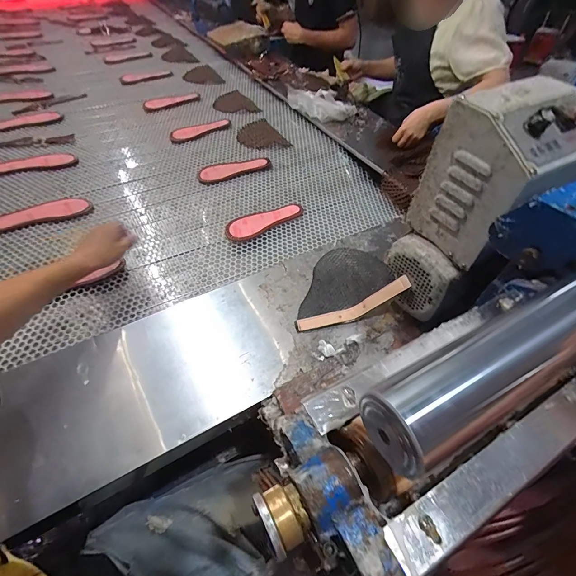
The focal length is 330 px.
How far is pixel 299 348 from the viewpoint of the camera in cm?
59.7

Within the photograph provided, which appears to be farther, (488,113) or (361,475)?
(488,113)

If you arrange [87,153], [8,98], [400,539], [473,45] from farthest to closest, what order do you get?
[8,98]
[87,153]
[473,45]
[400,539]

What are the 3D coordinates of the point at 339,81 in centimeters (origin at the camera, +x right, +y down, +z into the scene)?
(19.4, -77.7, 122.5)

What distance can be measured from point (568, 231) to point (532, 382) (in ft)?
0.61

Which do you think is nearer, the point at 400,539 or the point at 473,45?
the point at 400,539

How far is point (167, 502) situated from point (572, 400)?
1.818 feet

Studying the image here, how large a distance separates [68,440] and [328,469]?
44.9 cm

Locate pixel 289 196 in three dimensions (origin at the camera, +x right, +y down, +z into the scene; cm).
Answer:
(0.3, -26.6, 94.8)

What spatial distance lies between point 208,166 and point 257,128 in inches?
11.56

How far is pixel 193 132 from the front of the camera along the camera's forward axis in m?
1.12

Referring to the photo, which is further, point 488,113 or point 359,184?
point 359,184

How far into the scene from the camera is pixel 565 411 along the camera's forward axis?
261 mm

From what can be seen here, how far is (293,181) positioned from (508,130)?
66.3 cm

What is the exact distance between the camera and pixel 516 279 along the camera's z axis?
0.36 meters

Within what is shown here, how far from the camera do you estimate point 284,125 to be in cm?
117.0

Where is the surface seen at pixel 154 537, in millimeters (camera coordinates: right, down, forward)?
(-195, 366, 479)

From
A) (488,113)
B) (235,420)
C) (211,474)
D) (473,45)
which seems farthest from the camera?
(473,45)

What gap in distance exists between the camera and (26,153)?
103.1 centimetres

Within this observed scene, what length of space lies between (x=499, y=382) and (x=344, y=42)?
1662 millimetres

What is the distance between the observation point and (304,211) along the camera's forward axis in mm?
899

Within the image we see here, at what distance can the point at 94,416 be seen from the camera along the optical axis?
19.78 inches

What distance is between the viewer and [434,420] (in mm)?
191
